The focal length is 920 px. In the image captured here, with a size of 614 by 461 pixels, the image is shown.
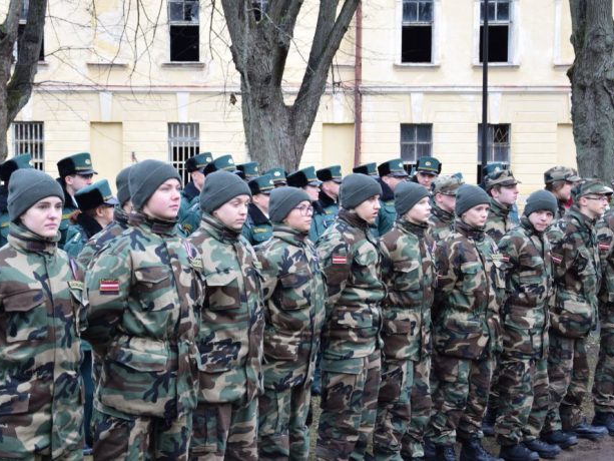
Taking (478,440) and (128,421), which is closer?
(128,421)

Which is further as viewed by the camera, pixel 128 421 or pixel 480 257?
pixel 480 257

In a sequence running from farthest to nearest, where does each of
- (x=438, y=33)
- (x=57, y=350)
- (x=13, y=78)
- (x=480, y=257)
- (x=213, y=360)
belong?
(x=438, y=33)
(x=13, y=78)
(x=480, y=257)
(x=213, y=360)
(x=57, y=350)

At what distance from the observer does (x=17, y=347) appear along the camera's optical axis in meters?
4.49

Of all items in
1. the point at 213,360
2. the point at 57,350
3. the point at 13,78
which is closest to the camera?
the point at 57,350

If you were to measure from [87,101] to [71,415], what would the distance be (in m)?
21.2

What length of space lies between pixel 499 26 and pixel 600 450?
19.2 m

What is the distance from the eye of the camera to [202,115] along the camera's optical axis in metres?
25.2

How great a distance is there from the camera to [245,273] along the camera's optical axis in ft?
18.4

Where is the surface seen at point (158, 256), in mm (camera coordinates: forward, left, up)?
(5099, 820, -141)

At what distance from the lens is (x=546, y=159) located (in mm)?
25363

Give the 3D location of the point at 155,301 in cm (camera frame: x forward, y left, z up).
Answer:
(501, 82, -38)

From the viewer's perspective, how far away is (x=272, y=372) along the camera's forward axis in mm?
6040

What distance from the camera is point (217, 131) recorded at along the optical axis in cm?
2524

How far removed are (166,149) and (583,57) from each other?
1563 cm

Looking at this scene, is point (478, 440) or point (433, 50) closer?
point (478, 440)

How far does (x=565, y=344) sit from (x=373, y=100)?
1762 cm

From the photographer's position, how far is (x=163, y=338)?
198 inches

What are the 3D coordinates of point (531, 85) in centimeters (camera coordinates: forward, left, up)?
(2507, -605, 391)

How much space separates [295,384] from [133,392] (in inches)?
58.4

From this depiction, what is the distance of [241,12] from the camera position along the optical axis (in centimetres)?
1049

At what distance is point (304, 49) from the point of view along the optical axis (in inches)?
973

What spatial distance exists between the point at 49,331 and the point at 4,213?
8.24ft
